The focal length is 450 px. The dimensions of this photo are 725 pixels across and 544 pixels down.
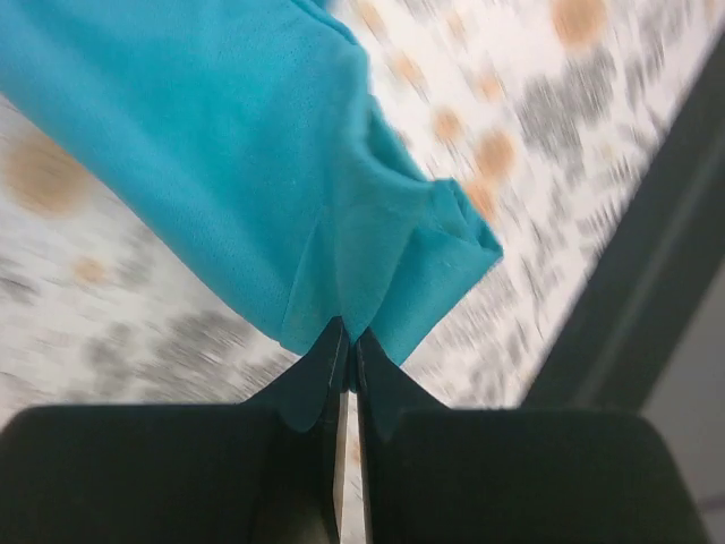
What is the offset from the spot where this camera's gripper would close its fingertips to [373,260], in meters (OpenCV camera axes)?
(0.008, -0.023, -0.002)

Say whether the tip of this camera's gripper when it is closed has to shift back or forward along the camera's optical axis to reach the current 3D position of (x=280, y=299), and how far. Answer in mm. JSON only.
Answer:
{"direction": "forward", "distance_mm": 29}

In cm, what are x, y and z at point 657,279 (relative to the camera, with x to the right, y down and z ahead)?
(24.3, 0.3, 35.1)

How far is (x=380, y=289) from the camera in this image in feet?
0.473

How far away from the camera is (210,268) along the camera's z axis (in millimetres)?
185

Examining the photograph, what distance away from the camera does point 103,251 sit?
0.236 meters

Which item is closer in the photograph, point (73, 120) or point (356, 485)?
point (73, 120)

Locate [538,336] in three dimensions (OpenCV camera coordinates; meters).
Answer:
(0.137, 0.044, 0.328)

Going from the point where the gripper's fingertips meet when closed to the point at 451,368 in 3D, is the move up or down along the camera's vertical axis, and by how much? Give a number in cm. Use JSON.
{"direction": "down", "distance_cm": 4.7}

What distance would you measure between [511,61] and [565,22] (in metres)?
0.047

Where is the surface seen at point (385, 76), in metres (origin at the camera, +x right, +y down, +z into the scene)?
(0.019, -0.117, 0.259)

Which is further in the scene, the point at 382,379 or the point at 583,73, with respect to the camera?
the point at 583,73

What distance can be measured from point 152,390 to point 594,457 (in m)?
0.269

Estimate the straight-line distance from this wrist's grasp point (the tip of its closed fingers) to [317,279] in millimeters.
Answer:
23

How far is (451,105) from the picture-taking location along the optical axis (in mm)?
274

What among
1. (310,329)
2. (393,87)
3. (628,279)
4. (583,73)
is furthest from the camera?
(628,279)

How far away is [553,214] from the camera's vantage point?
1.020 feet

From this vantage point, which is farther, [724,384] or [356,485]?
[724,384]

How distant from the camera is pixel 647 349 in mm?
363

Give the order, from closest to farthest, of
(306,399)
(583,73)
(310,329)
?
(306,399), (310,329), (583,73)

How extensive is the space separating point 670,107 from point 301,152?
0.960 feet

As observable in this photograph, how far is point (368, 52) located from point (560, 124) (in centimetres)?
14.1

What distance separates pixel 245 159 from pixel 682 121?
1.071ft

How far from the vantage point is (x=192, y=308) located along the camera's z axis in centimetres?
25.5

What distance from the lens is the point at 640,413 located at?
0.376 meters

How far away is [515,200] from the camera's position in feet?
0.984

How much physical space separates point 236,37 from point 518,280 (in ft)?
0.763
